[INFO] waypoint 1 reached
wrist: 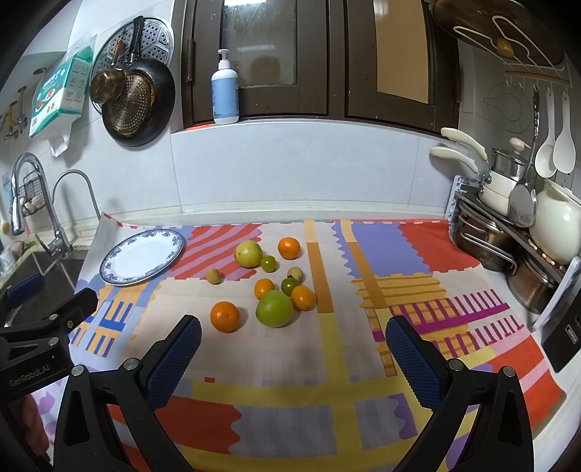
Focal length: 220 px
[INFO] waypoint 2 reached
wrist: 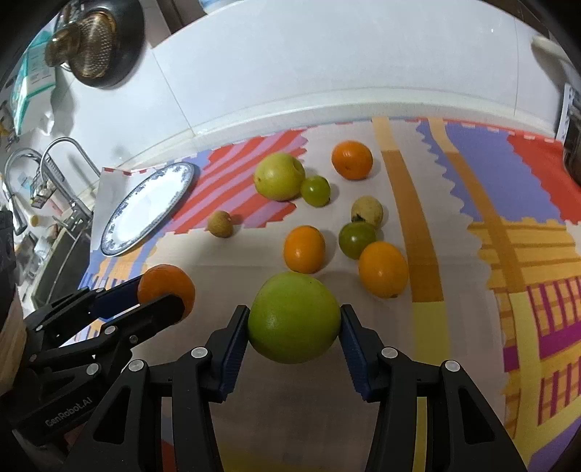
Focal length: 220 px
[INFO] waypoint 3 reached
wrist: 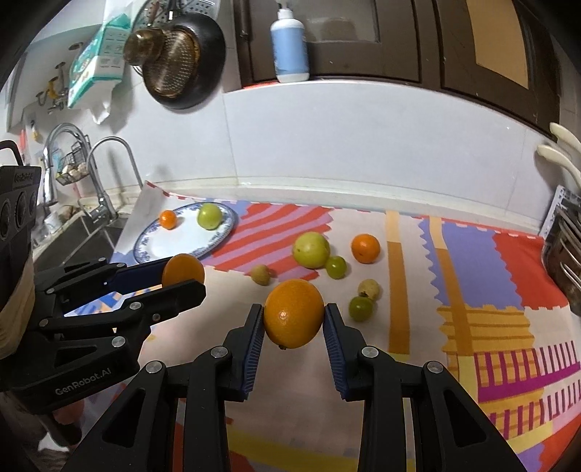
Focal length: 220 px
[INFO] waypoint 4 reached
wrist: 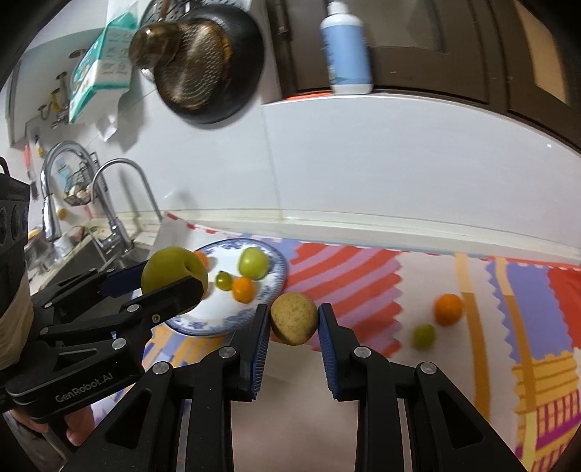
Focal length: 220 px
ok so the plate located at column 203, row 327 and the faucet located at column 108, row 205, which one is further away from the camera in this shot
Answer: the faucet
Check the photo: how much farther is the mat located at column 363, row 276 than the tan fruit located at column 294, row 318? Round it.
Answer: approx. 21 centimeters
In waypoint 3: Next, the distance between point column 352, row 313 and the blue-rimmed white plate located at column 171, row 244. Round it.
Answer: approx. 34 centimeters
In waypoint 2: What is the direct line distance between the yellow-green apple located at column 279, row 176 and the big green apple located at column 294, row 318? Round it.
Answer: approx. 15 centimeters
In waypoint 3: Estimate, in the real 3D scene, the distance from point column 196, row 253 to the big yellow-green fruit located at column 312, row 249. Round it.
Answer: approx. 19 centimeters
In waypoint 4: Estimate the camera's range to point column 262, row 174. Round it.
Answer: approx. 36 centimeters
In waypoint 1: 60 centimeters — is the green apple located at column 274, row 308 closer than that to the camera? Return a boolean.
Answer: true
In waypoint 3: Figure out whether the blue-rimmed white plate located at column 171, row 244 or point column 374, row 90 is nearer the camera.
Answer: point column 374, row 90
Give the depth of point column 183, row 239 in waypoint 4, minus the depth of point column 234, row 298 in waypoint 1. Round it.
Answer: 9 centimeters
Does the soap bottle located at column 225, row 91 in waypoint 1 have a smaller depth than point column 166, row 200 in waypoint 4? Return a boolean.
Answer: true
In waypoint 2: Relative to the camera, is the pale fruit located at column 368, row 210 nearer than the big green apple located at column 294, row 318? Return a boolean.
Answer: false
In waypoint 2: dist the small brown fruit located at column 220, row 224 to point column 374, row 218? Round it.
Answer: approx. 14 centimeters
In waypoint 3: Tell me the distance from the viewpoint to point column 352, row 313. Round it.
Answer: approx. 23 centimeters
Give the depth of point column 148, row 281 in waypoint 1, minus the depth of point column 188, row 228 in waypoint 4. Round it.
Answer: -8 centimeters
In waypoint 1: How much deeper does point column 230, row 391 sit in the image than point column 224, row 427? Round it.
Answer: approx. 4 centimeters
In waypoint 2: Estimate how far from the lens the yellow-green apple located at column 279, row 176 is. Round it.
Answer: approx. 20 centimeters
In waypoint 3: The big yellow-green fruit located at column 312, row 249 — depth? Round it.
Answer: approx. 29 centimeters
